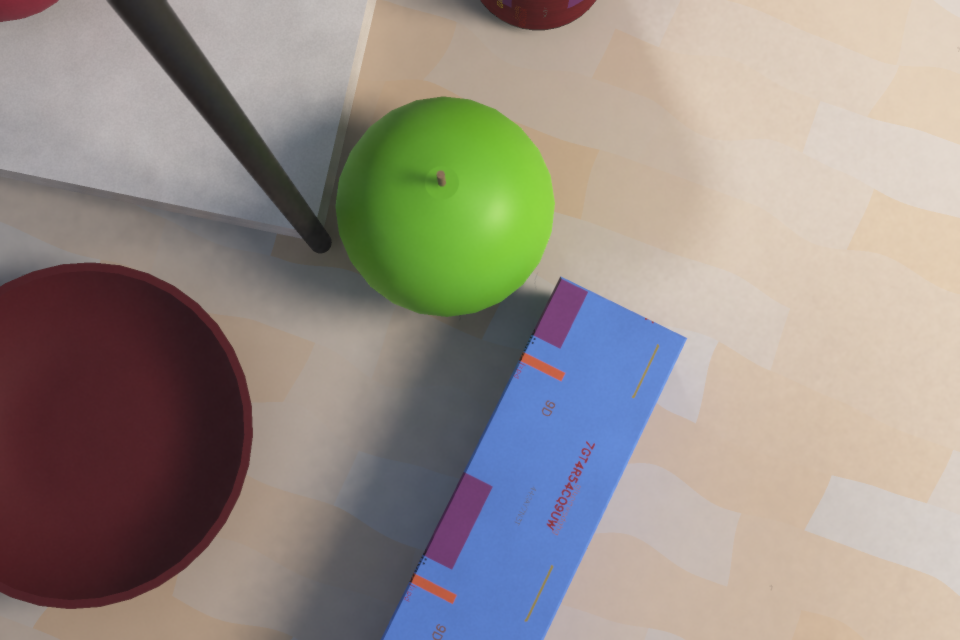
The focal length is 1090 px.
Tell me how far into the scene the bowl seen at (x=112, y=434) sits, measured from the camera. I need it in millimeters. Estimated at 394 millimeters.
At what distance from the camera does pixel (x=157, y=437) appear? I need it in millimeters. Depth: 394 millimeters.
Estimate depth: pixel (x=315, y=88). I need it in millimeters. Roughly 397 millimeters.
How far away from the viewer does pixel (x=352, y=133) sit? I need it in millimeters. 412 millimeters, roughly.
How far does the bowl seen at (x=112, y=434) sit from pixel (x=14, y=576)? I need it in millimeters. Around 57 millimeters, point to point.
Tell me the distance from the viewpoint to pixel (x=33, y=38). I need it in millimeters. Maybe 399 millimeters.
